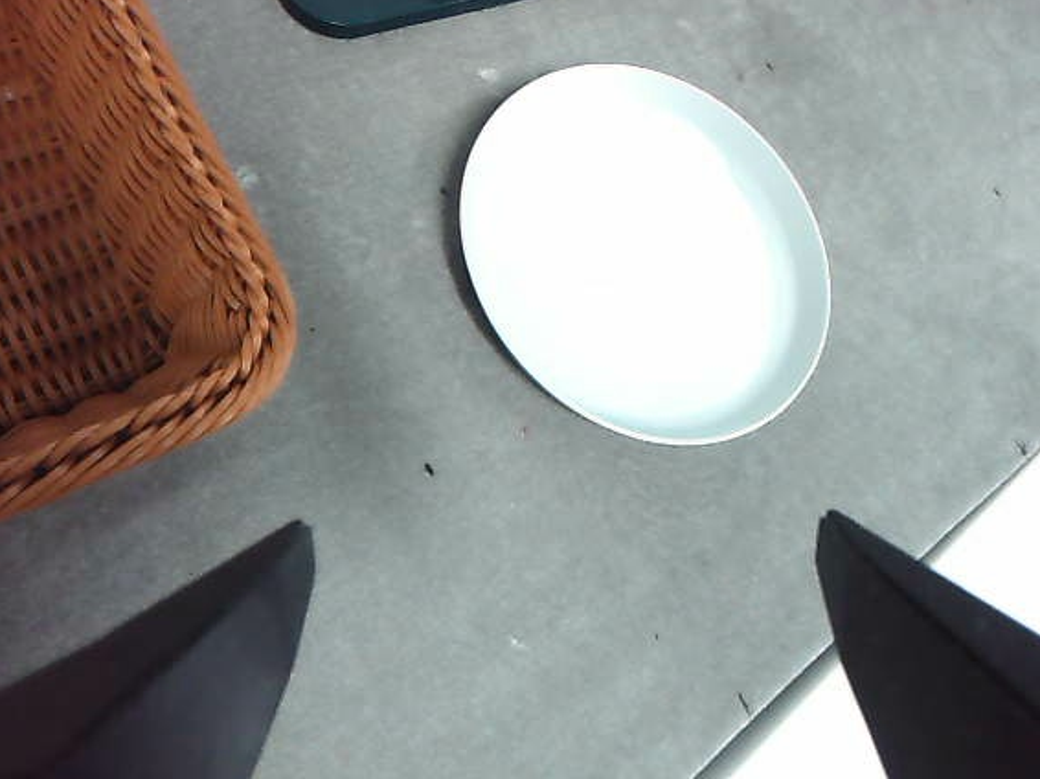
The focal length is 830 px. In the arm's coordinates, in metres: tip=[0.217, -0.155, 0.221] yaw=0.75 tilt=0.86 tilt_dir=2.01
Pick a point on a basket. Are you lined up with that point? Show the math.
Basket: at (94, 248)
Going straight down, the gripper lands at: (381, 657)
Offset right in the image ≈ -0.116 m
Offset up in the image ≈ 0.131 m
Image right, in the arm's axes = (cos(yaw), sin(yaw)) = (cos(0.75), sin(0.75)) = (0.732, 0.682)
Image up, in the arm's axes = (-sin(yaw), cos(yaw)) = (-0.682, 0.732)
Move = offset right × image right + offset up × image up = -0.116 × (0.732, 0.682) + 0.131 × (-0.682, 0.732) = (-0.174, 0.017) m
Goal = tip + move = (0.217, -0.155) + (-0.174, 0.017) = (0.043, -0.138) m
Distance to move = √((-0.174)² + 0.017²) = 0.175 m
Lined up (within 0.02 m)? 0.175 ≥ 0.02, so no
